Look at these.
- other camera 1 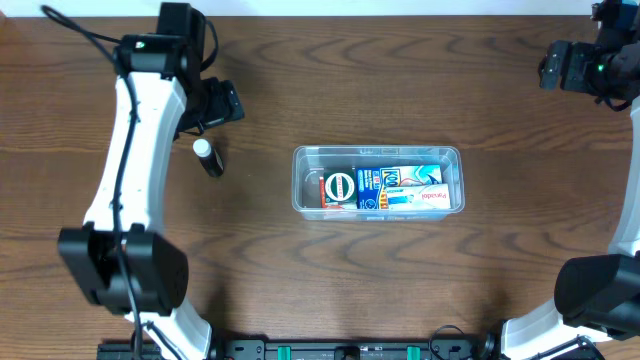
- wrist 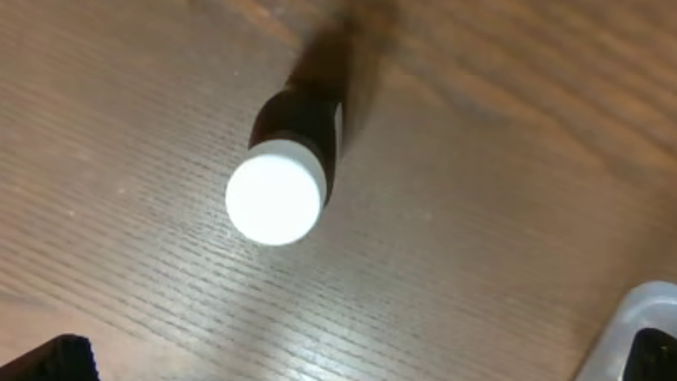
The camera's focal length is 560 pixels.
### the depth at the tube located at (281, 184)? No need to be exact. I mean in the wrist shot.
16 cm

